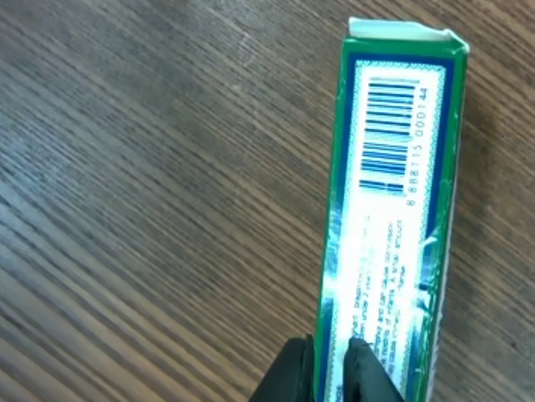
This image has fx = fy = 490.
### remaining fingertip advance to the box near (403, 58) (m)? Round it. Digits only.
0.02

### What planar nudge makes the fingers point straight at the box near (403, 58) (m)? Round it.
0.01 to the right, then 0.05 up

